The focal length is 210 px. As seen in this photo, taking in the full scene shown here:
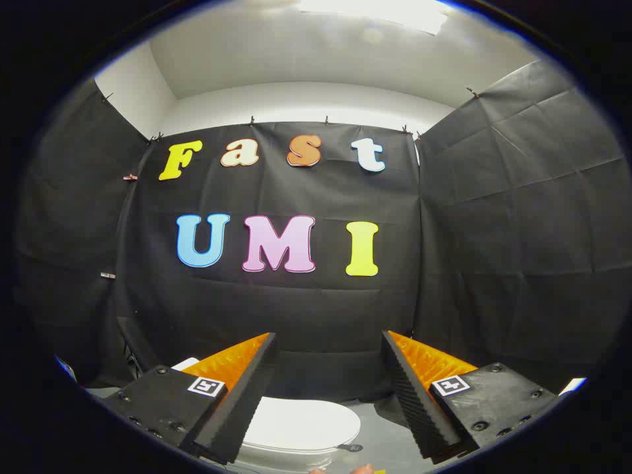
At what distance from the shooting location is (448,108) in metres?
1.534

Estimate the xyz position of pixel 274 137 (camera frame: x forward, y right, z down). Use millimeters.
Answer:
(1157, -270, -705)

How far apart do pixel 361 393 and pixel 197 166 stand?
183.9 centimetres

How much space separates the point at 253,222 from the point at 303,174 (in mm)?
402

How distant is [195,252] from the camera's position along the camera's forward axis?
99.4 cm

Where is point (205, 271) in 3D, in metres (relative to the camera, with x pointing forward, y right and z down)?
(0.976, -0.578, 0.200)

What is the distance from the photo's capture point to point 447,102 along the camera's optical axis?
1.501 meters

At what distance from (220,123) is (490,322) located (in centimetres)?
197.6

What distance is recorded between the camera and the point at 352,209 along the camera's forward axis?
105.3 centimetres

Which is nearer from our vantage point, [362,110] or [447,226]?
[447,226]

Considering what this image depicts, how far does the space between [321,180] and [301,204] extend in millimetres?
192

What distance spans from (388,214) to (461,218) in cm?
39.3

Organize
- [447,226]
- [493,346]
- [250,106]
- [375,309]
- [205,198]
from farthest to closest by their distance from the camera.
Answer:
[250,106] → [205,198] → [375,309] → [447,226] → [493,346]

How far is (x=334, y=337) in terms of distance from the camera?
0.929 meters

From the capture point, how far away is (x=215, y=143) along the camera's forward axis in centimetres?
113.4

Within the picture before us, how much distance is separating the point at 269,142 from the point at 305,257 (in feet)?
2.688

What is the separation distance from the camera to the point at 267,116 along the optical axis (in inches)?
47.64

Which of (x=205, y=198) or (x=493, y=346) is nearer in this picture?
(x=493, y=346)

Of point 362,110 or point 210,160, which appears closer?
point 210,160

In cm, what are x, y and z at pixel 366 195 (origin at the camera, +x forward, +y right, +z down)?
(106.4, 25.9, -24.7)

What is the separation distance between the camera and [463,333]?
1.918 feet

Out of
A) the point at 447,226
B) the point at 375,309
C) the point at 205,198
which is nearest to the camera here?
the point at 447,226

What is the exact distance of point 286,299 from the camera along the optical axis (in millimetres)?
965
